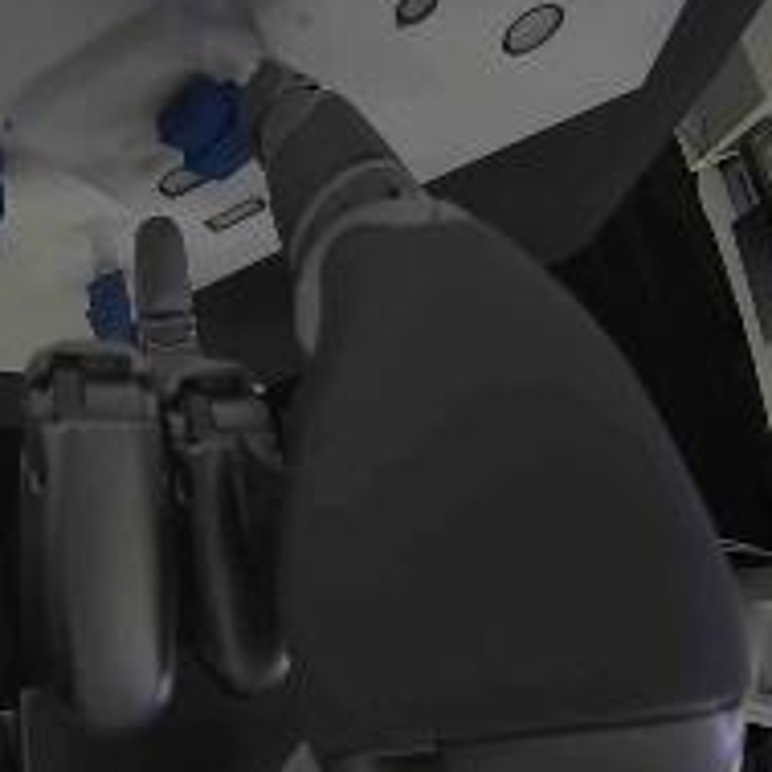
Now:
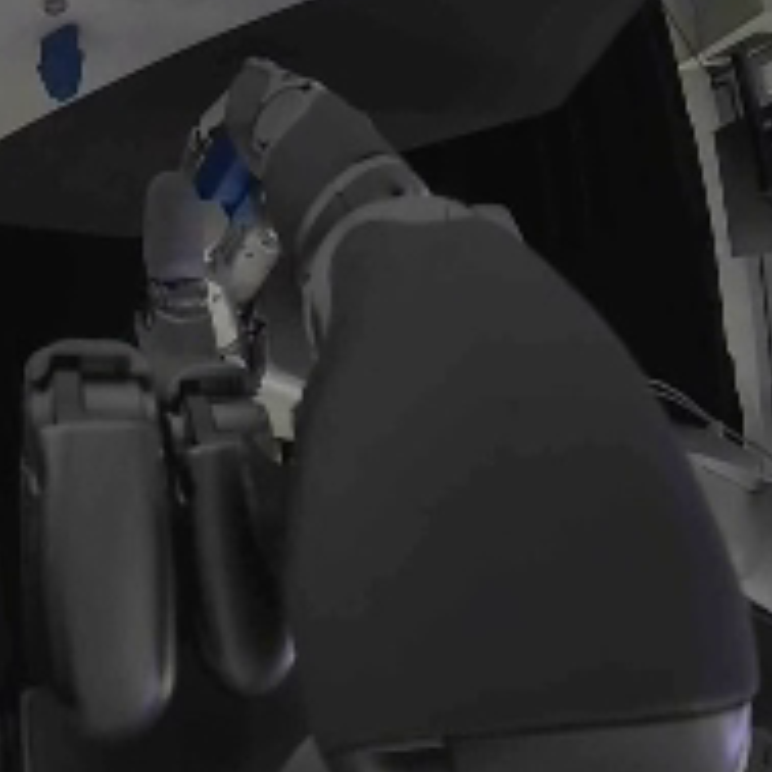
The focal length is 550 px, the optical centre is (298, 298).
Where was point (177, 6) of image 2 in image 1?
[224, 248]
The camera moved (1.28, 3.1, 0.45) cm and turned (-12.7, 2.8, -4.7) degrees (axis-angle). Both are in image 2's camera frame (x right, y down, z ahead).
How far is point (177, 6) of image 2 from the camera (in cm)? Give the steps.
Match in image 1: (224, 248)
Lens distortion: too large to triangulate
Depth ≈ 24.1 cm
